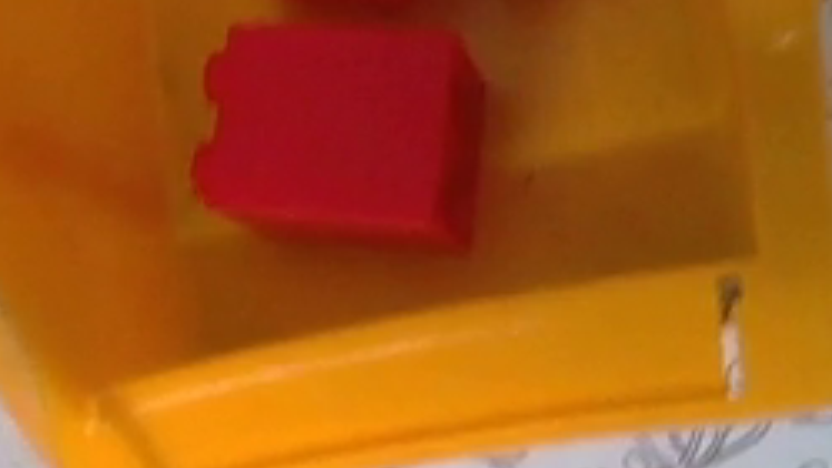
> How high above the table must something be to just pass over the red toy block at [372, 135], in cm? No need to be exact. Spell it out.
Four centimetres
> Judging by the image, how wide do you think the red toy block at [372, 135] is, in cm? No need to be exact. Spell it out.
Four centimetres
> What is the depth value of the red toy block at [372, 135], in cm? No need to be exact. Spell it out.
Twenty-one centimetres
